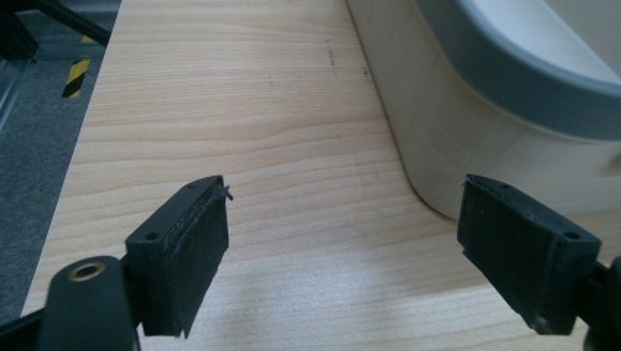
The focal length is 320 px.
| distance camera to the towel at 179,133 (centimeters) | towel not visible |
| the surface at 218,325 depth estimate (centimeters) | 12.5 |
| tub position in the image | 469,138 |
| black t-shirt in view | false |
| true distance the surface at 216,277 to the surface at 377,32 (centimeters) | 16.0 |
